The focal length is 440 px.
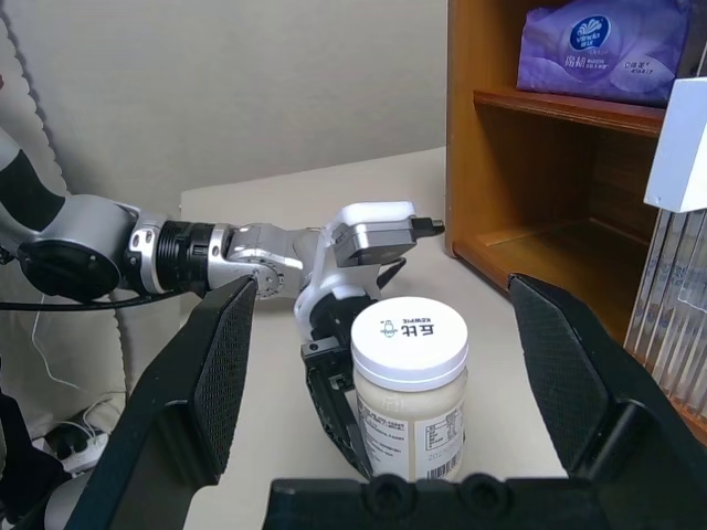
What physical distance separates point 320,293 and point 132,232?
162 millimetres

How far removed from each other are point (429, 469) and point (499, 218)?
299 mm

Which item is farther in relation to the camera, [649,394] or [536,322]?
[536,322]

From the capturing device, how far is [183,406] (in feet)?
0.223

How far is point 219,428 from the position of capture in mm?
78

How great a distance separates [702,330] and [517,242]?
224 mm

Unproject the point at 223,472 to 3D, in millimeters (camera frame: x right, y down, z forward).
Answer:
(-22, 38, 79)

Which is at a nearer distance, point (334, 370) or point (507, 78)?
point (334, 370)

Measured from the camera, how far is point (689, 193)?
0.678 ft

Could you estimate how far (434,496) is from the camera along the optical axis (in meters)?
0.061

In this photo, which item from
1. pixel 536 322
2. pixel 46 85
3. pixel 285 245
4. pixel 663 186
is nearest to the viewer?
pixel 536 322

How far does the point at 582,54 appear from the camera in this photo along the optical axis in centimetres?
30.5

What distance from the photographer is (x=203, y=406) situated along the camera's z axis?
7.2 cm

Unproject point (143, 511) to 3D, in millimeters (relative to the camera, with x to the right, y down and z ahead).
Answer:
(-30, 36, 62)

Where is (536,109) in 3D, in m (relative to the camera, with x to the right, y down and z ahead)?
(0.144, -0.118, 0.329)

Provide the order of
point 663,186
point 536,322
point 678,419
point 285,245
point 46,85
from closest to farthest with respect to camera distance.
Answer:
point 678,419
point 536,322
point 663,186
point 285,245
point 46,85

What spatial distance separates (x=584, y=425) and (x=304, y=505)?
1.92 inches

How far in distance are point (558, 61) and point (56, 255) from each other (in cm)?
39.0

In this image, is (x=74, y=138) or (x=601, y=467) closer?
(x=601, y=467)

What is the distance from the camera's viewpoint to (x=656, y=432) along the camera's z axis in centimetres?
6.4

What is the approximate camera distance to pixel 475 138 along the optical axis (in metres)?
0.408

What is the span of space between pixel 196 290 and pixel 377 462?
0.651 feet

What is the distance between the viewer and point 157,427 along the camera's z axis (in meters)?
0.066
